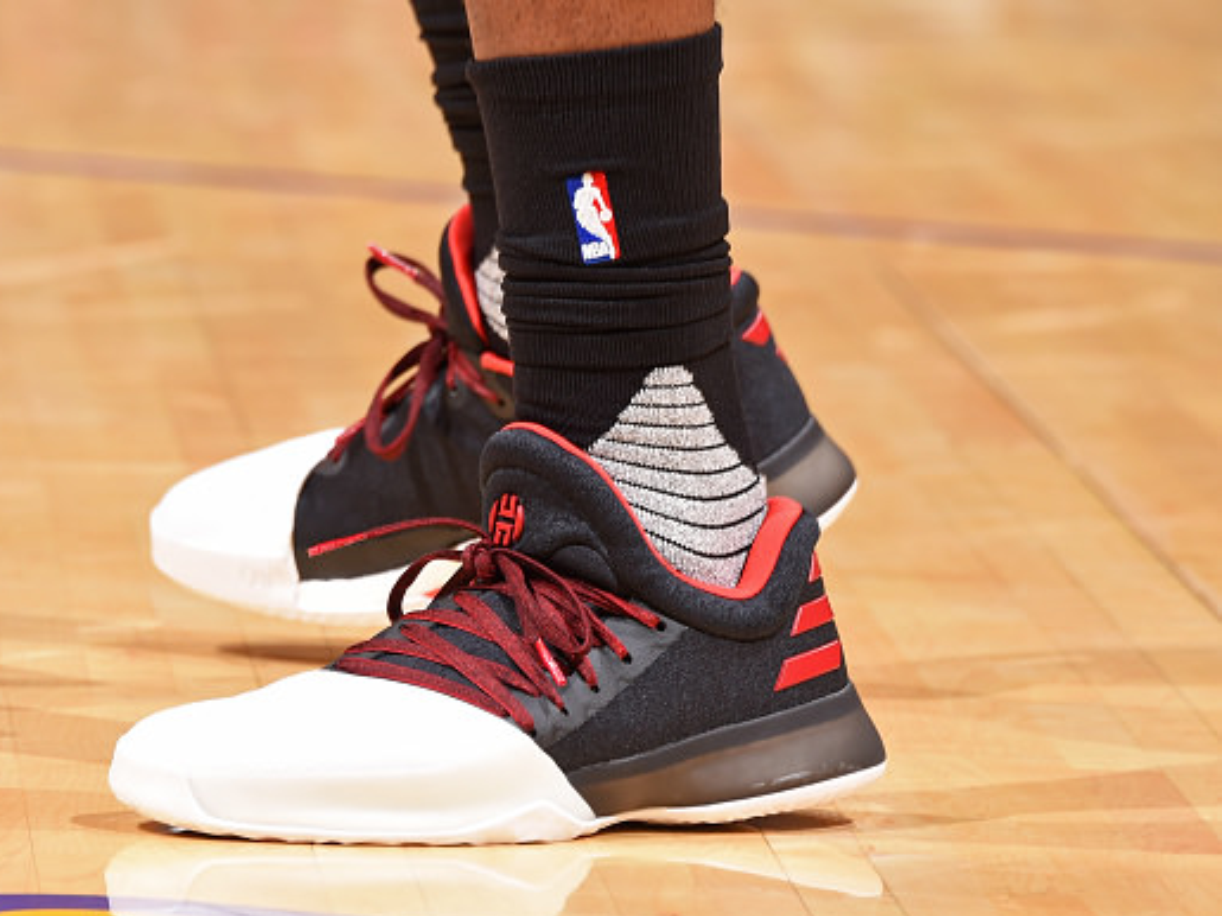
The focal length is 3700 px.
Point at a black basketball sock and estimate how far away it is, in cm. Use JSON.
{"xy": [625, 281], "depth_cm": 149.5}
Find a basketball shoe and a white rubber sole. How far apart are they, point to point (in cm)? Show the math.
Basketball shoe: pixel (537, 689), depth ≈ 150.0 cm
White rubber sole: pixel (380, 772), depth ≈ 147.9 cm
Gap in the image plane ≈ 7.0 cm
Depth gap = 150.0 - 147.9 = 2.1 cm
Total distance = √(gap in the image plane² + depth gap²) = √(7.0² + 2.1²) = 7.3 cm
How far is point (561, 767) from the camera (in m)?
1.50
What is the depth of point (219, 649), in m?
1.78
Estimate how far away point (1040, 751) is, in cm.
164.3
